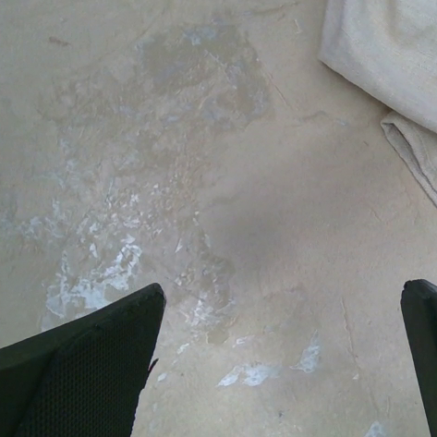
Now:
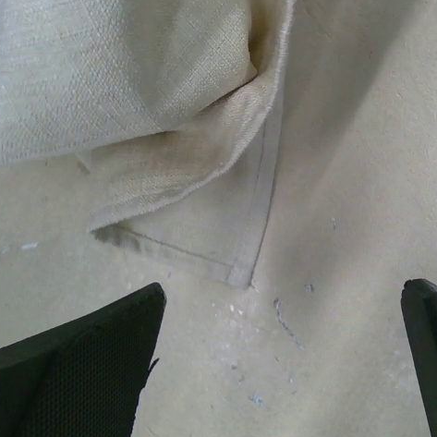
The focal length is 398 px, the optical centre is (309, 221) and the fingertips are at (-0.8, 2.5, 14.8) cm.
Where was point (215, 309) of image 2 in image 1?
out of view
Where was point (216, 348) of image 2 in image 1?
[425, 268]
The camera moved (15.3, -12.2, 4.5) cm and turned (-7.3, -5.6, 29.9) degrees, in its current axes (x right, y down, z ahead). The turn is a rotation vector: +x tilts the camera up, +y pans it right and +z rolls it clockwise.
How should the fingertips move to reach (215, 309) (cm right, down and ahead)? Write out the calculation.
Match in image 1: out of view, so can't triangulate
Estimated depth: about 21.7 cm
Right of the camera = (x - centre x) * depth / focal length = (215 - 309) * 21.7 / 398 = -5.1 cm
Down from the camera = (y - centre y) * depth / focal length = (309 - 221) * 21.7 / 398 = 4.8 cm
Offset = (right, down, depth) - fingertips = (-5.1, 4.8, 21.7) - (-0.8, 2.5, 14.8) = (-4.3, 2.3, 6.9) cm
Between the fingers? no
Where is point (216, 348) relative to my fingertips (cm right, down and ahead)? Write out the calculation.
Match in image 1: (425, 268)
Lens distortion: small
With the camera's turn undone = (425, 268) rotated by (7.3, 5.6, -29.9) degrees = (463, 143)
Disparity in x = 463 - 216 = 247 px
Pixels from centre = 463 - 309 = 154 px
Depth = (focal length * move right - pixels from centre * move ahead) / disparity = (398 * 15.3 - 154 * 4.5) / 247 = (6089.4 - 693) / 247 = 5396.4 / 247 = 21.8 cm
Right of the camera = (x - centre x) * depth / focal length = (216 - 309) * 21.8 / 398 = -5.1 cm
Down from the camera = (y - centre y) * depth / focal length = (348 - 221) * 21.8 / 398 = 7.0 cm
Offset = (right, down, depth) - fingertips = (-5.1, 7.0, 21.8) - (-0.8, 2.5, 14.8) = (-4.3, 4.5, 7.0) cm
Between the fingers? no
